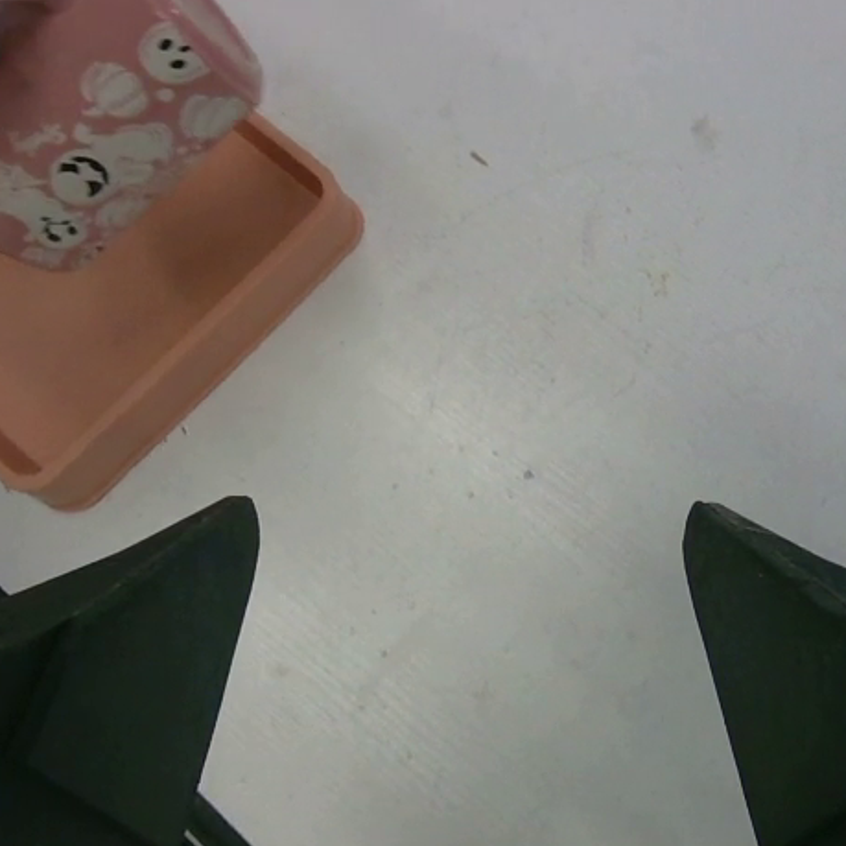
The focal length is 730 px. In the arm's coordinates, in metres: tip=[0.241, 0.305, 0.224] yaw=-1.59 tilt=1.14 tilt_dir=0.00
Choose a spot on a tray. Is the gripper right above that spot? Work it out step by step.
Tray: at (56, 373)
Spot straight below the gripper: (499, 581)
Error right in the image ≈ -0.236 m
Error up in the image ≈ 0.109 m
Image right, in the arm's axes = (cos(yaw), sin(yaw)) = (cos(-1.59), sin(-1.59)) = (-0.019, -1.000)
Image up, in the arm's axes = (-sin(yaw), cos(yaw)) = (1.000, -0.019)
Move = error right × image right + error up × image up = -0.236 × (-0.019, -1.000) + 0.109 × (1.000, -0.019) = (0.113, 0.234) m
Target = tip + move = (0.241, 0.305) + (0.113, 0.234) = (0.354, 0.539) m
Distance to move = √(0.113² + 0.234²) = 0.260 m
Lined up (within 0.02 m)? 0.260 ≥ 0.02, so no
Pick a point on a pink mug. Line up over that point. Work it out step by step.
Pink mug: at (117, 83)
Spot straight below the gripper: (499, 581)
Error right in the image ≈ -0.129 m
Error up in the image ≈ 0.163 m
Image right, in the arm's axes = (cos(yaw), sin(yaw)) = (cos(-1.59), sin(-1.59)) = (-0.019, -1.000)
Image up, in the arm's axes = (-sin(yaw), cos(yaw)) = (1.000, -0.019)
Move = error right × image right + error up × image up = -0.129 × (-0.019, -1.000) + 0.163 × (1.000, -0.019) = (0.165, 0.126) m
Target = tip + move = (0.241, 0.305) + (0.165, 0.126) = (0.406, 0.431) m
Distance to move = √(0.165² + 0.126²) = 0.208 m
Already lined up (within 0.02 m)? 0.208 ≥ 0.02, so no
